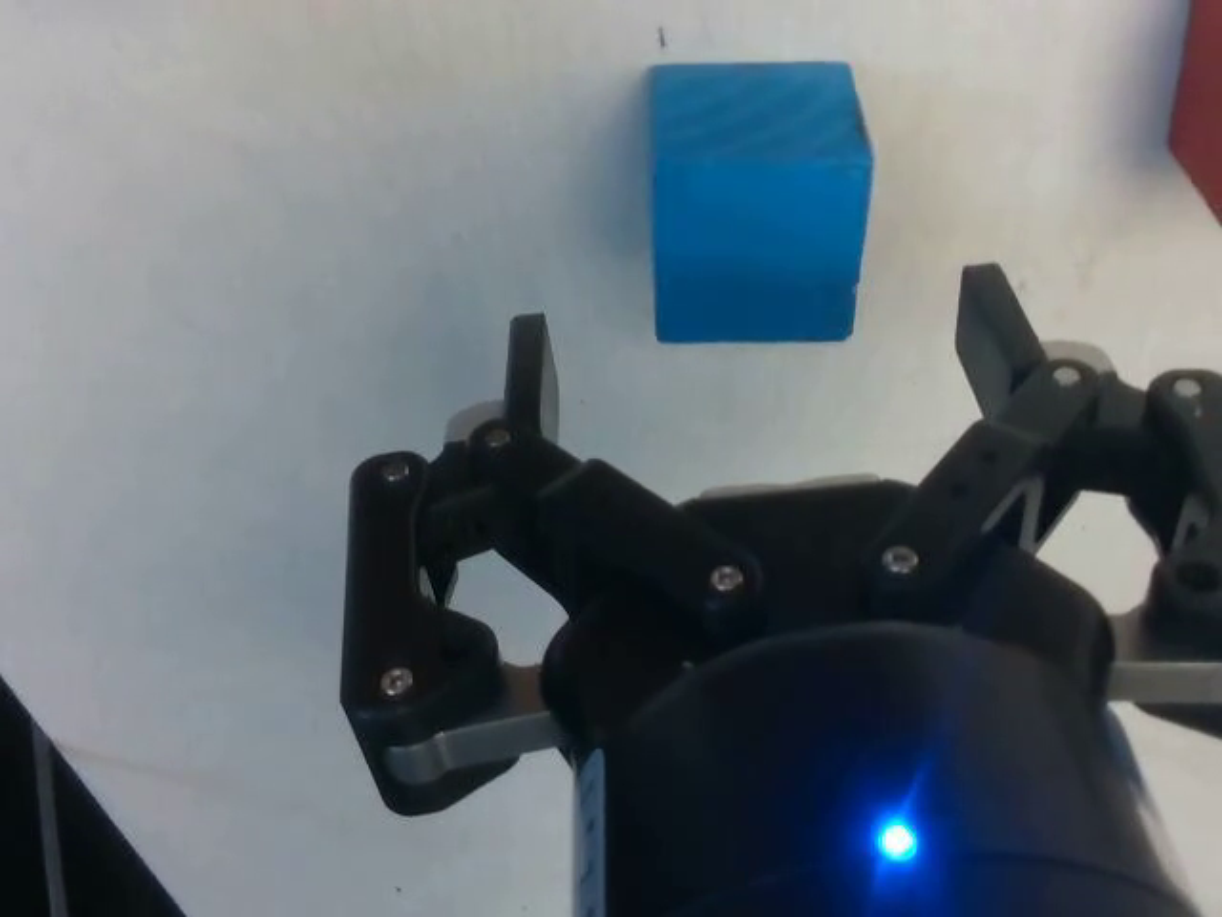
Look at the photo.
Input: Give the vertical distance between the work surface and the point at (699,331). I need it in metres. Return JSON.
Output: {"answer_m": 0.050}
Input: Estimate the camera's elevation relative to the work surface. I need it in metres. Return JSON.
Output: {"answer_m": 0.284}
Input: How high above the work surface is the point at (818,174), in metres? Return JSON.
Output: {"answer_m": 0.050}
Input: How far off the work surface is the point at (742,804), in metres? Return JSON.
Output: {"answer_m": 0.226}
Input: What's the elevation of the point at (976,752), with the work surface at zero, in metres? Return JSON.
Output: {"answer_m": 0.221}
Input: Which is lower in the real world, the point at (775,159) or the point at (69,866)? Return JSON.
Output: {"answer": "point at (69,866)"}
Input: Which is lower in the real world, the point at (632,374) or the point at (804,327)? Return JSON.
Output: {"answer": "point at (632,374)"}
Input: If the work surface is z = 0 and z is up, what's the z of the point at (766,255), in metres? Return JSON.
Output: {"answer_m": 0.051}
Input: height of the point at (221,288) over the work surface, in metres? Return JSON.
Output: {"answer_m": 0.000}
